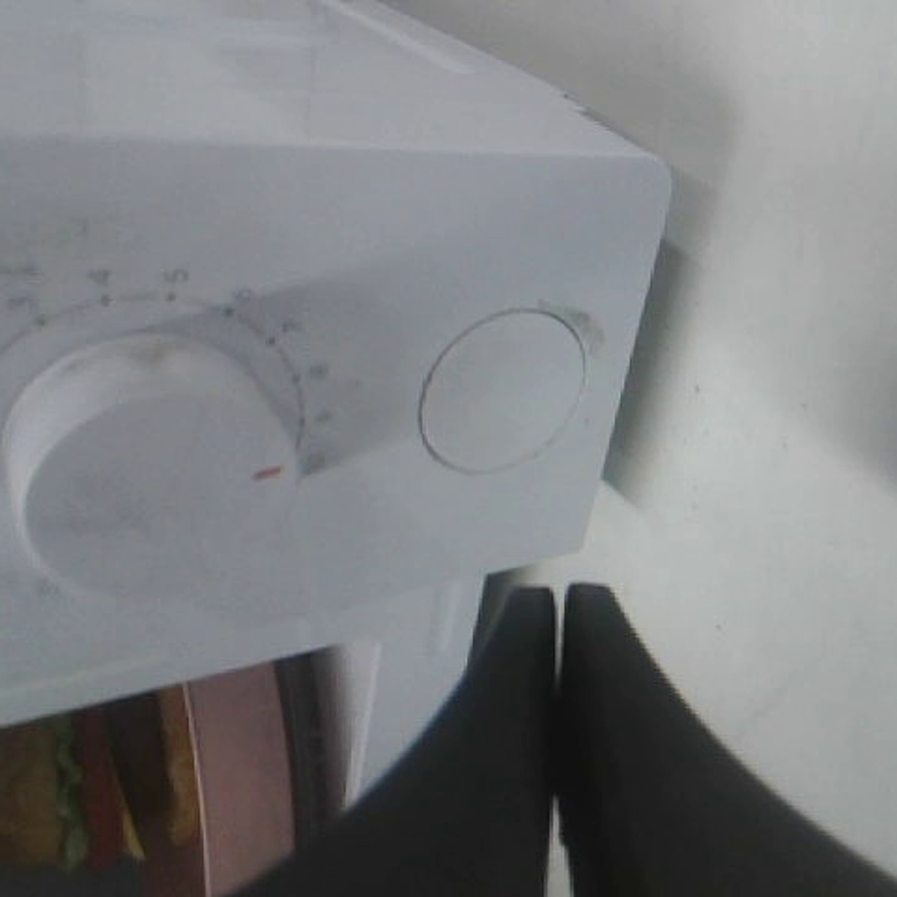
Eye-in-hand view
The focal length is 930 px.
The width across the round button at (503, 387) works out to 0.036 m.
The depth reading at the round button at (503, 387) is 0.177 m.
